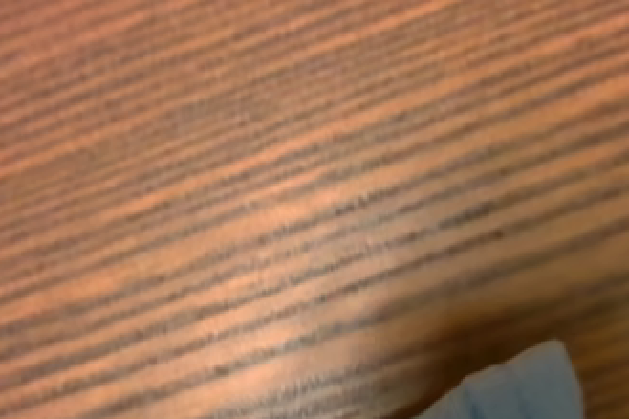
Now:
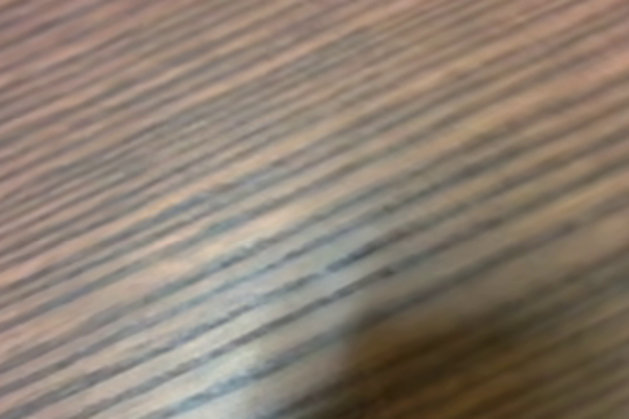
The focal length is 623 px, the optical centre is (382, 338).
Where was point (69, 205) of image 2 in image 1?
[193, 143]
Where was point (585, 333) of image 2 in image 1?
out of view
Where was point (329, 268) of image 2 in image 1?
[442, 225]
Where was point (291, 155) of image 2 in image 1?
[413, 111]
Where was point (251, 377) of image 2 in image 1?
[356, 326]
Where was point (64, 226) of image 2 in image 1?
[186, 163]
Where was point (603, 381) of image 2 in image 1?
out of view
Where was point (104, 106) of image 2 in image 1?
[234, 48]
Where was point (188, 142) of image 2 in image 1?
[313, 90]
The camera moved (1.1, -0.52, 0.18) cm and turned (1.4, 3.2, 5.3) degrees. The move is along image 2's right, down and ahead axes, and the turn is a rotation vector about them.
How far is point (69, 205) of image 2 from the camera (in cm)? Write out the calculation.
In image 1: (193, 143)
Lens distortion: small
Corrected for the turn = (193, 143) rotated by (-1.4, -3.2, -5.3) degrees = (139, 176)
Shift in x = 139 - 69 = 70 px
Pixels from centre = 139 - 382 = -243 px
Depth = (focal length * move right - pixels from centre * move ahead) / shift = (623 * 1.1 - (-243) * 0.18) / 70 = (685.3 - (-43.74)) / 70 = 729.04 / 70 = 10.4 cm
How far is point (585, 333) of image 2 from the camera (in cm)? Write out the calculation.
In image 1: out of view, so can't triangulate
Depth ≈ 9.9 cm
